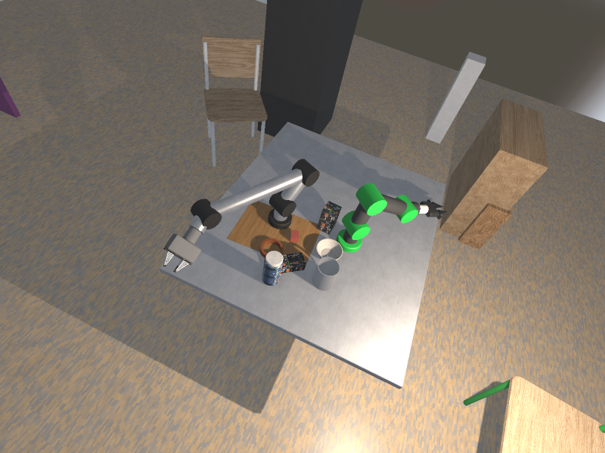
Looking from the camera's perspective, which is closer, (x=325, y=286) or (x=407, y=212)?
(x=325, y=286)

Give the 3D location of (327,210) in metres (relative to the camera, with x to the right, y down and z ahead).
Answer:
(0.107, -0.071, 1.502)

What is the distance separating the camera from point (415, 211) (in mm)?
1503

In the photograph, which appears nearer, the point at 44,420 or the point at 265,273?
the point at 265,273

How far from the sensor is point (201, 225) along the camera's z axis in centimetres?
127.7

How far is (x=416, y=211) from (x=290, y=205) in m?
0.554

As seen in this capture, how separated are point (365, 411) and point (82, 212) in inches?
86.12

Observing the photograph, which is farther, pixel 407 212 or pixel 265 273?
pixel 407 212

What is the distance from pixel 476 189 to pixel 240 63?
6.440 feet

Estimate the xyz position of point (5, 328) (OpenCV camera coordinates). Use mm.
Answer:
(-1559, 534, 1804)

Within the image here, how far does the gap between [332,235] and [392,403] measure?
3.411 feet

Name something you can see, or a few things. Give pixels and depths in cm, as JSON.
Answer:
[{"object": "jar", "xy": [272, 268], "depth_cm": 126.0}, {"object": "mug", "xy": [327, 269], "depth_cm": 141.9}, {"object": "box", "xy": [293, 263], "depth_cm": 139.5}]

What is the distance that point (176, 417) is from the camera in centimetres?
167.8

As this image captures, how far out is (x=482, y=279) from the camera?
8.306ft

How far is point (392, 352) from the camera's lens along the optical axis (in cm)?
127.1

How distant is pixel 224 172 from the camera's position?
2.798m

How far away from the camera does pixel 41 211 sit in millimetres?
2285

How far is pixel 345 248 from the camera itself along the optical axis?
1509mm
